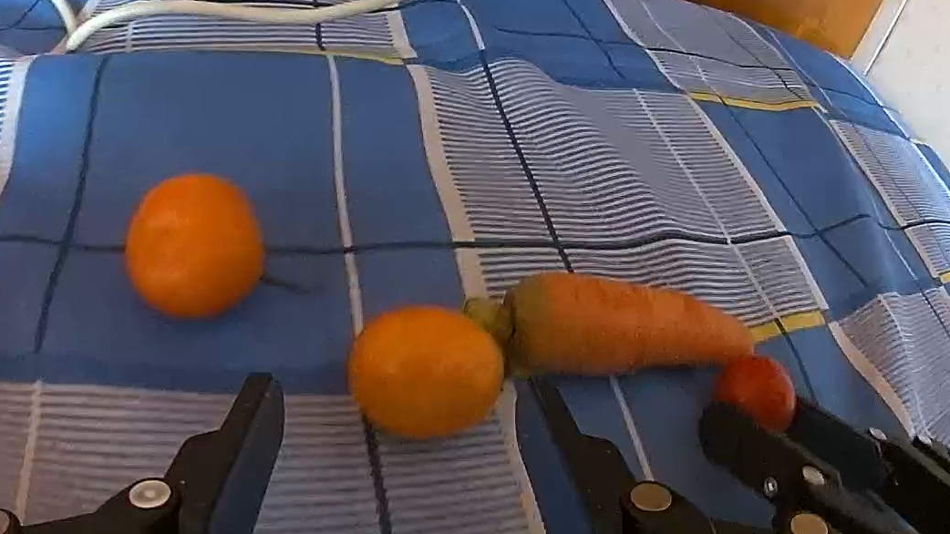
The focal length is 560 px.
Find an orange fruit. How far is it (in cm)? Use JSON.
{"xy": [191, 251], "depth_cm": 13.9}
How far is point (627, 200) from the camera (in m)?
0.221
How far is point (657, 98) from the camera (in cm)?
28.2
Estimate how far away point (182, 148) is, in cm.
18.9
